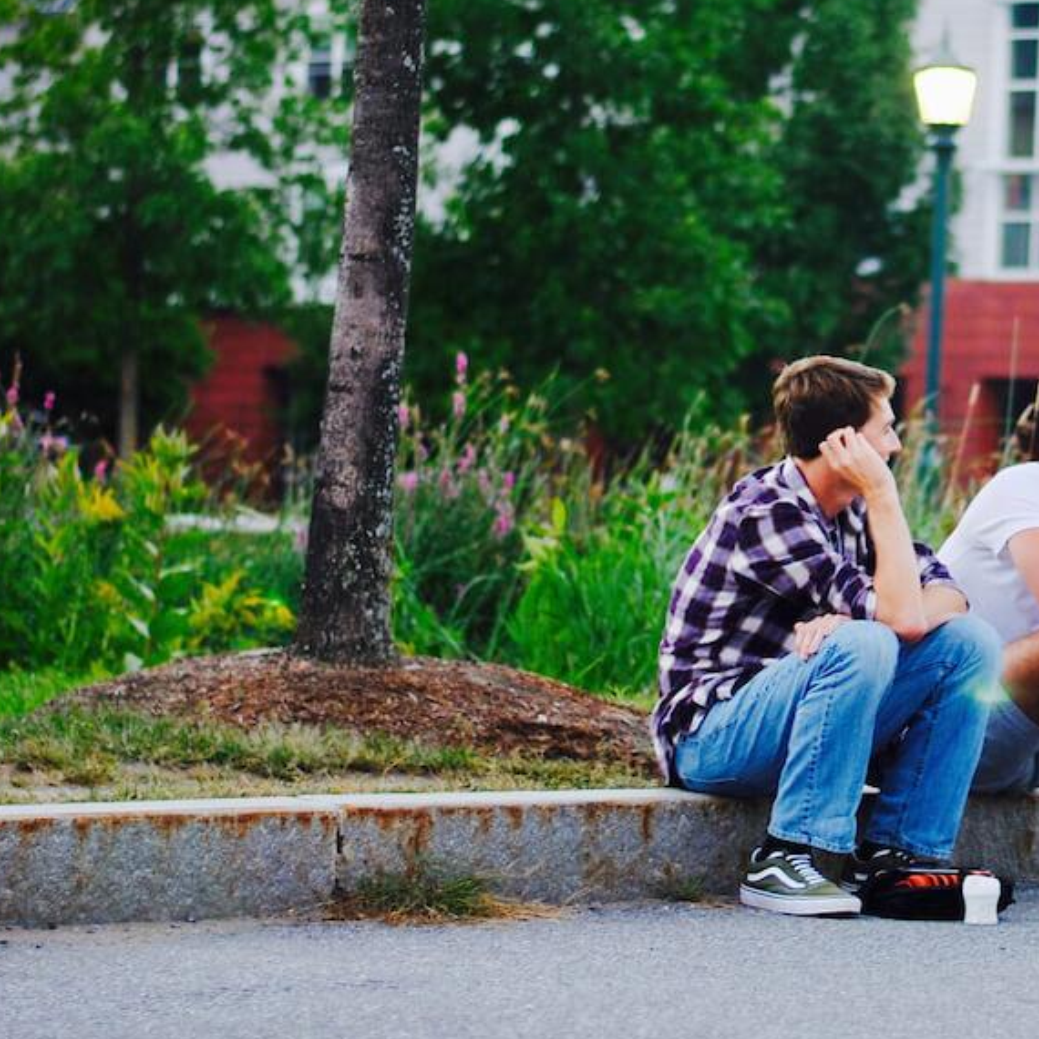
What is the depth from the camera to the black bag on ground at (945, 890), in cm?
747.3
